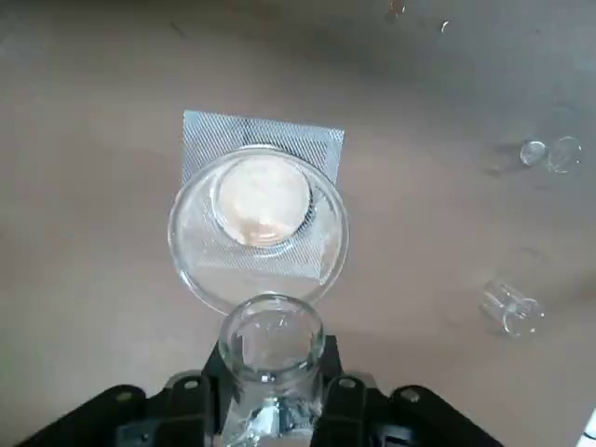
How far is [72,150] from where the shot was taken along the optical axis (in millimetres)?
400

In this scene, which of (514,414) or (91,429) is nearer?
(91,429)

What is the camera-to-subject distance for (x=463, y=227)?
457 mm

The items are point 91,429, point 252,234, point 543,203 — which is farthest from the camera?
point 543,203

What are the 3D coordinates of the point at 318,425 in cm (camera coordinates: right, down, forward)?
(0.4, 4.6, 8.2)

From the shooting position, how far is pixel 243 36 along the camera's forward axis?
38.2cm

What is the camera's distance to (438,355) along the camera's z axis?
50.2cm

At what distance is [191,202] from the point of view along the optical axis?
0.29 metres

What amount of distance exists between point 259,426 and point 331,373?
4.4 cm

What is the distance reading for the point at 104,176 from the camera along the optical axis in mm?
409

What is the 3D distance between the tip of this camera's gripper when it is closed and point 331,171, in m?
0.17

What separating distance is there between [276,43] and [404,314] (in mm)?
369

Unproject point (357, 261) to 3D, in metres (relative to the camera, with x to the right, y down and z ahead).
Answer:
(0.073, 0.046, 0.458)

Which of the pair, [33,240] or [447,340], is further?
[447,340]

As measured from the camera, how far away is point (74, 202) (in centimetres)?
41.4

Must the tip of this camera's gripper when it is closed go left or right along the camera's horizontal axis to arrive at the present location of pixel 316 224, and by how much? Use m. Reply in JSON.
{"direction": "right", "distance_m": 0.023}

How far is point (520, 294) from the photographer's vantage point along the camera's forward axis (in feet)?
1.60

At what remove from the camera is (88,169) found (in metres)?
0.41

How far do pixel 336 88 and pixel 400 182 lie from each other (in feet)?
0.44

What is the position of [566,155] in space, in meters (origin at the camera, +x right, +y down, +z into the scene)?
(0.331, -0.085, 0.442)

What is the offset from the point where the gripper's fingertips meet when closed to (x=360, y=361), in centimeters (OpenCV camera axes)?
(9.3, 13.4, 34.0)

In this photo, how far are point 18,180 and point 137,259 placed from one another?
0.15m

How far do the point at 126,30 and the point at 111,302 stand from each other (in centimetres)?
31.4

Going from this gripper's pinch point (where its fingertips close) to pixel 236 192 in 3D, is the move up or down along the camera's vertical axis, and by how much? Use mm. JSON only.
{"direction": "up", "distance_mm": 81}

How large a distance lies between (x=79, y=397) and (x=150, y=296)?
0.18m

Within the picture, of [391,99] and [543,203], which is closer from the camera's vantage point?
[391,99]

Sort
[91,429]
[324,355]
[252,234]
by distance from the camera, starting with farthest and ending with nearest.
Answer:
[252,234] → [324,355] → [91,429]
